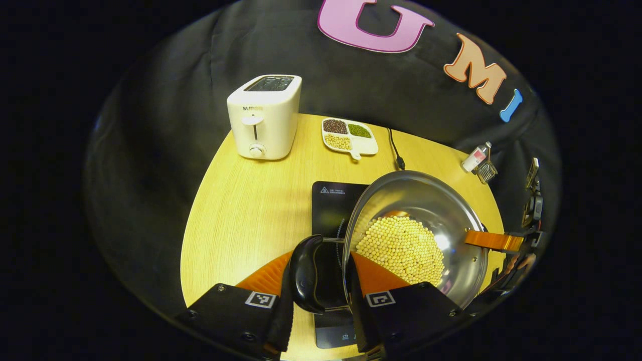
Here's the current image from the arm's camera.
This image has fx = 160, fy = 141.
Input: How far into the scene is the white toaster at pixel [263, 118], counting from the camera? Use a full sentence.
Output: The range from the camera to the white toaster at pixel [263, 118] is 9.3 inches.
Input: Is the black handle at pixel [307, 273] located more distant from the camera compared to the wooden table at pixel [241, 210]?
Output: nope
Input: Estimate depth: the steel pot at pixel [426, 200]. Use a full sentence.
Output: The steel pot at pixel [426, 200] appears at a camera distance of 8.2 inches.
Input: For my depth test, please say which of the point at [223, 150] and the point at [387, 182] is the farther object. Use a full sentence.
Output: As for the point at [223, 150] and the point at [387, 182], the farther away is the point at [223, 150].
